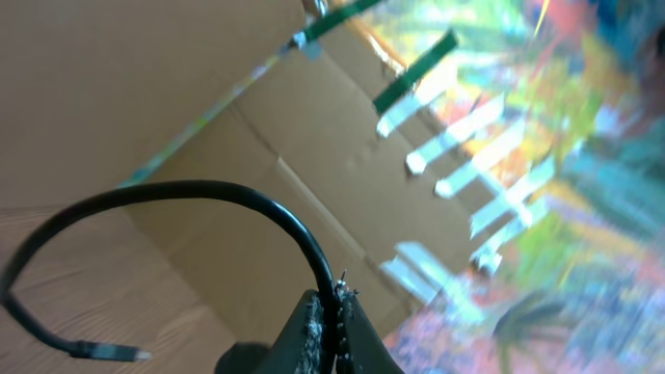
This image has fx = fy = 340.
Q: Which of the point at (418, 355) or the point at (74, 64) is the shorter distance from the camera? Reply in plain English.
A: Should be the point at (74, 64).
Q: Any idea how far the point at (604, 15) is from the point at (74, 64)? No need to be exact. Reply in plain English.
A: Estimated: 131cm.
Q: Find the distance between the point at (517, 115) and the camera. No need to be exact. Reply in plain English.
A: Somewhere near 97cm.
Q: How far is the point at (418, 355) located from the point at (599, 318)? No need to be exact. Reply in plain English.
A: Around 53cm.
